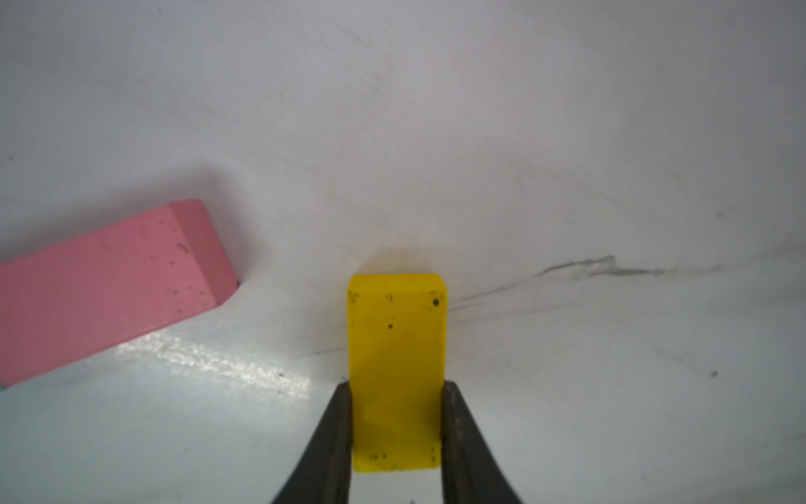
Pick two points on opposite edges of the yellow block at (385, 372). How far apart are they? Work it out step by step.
Physical size ≈ 2.8 cm
Edge pixels: (350, 373), (444, 372)
Size in pixels = sqrt((444 - 350)^2 + (373 - 372)^2) = 94 px
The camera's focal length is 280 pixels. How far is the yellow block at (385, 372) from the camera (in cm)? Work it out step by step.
Distance from the camera = focal length * physical size / size in pixels = 280 * 2.8 / 94 = 8.3 cm
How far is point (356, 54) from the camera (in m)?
0.084
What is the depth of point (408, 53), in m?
0.086
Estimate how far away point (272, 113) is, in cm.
8.4
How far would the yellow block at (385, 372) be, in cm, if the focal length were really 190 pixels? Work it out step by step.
Distance from the camera = focal length * physical size / size in pixels = 190 * 2.8 / 94 = 5.7 cm
